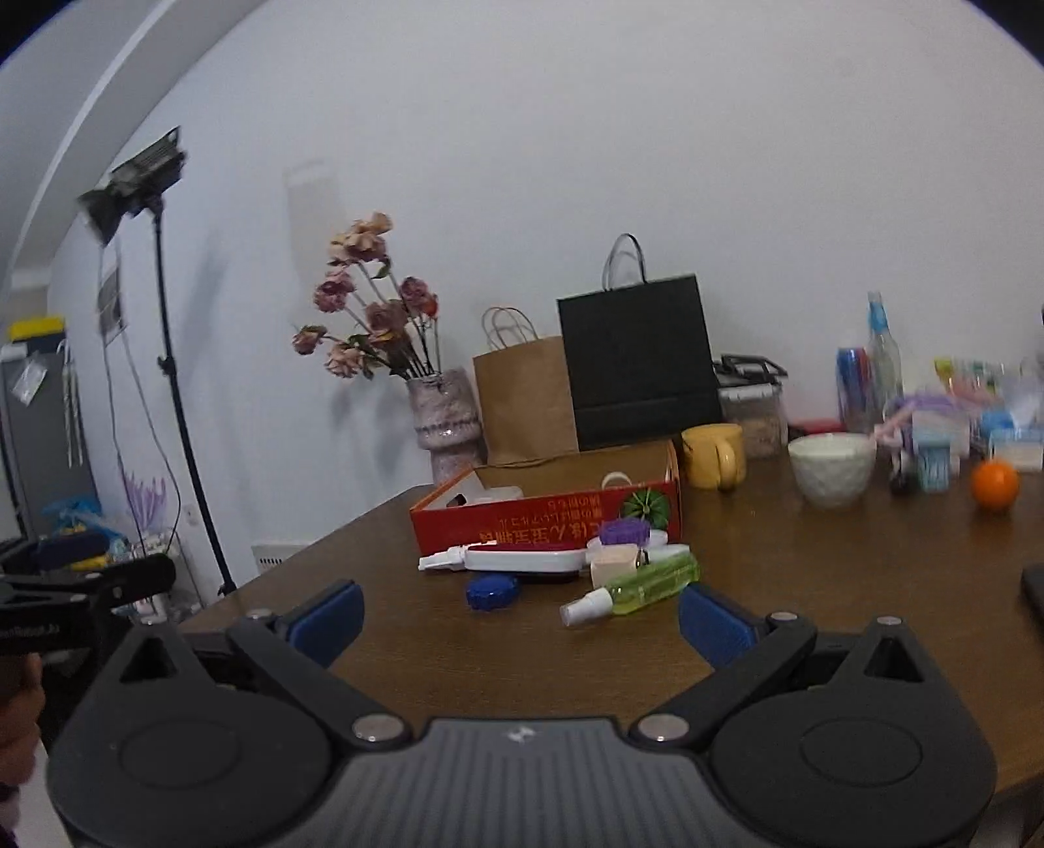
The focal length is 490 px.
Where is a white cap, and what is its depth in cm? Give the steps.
Pixel: (596, 605)
Edge pixels: (562, 618), (611, 598)
Span in the image = sqrt((611 - 562)^2 + (618 - 598)^2) = 53 px
True span ≈ 4.4 cm
Distance from the camera = focal length * true span / span in the image = 490 * 4.4 / 53 = 40.7 cm
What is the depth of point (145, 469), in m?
1.666
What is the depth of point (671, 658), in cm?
32.2
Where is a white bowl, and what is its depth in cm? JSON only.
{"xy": [832, 466], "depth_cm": 47.6}
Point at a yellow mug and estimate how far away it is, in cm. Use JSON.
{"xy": [716, 460], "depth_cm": 65.6}
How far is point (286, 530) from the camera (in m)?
1.376
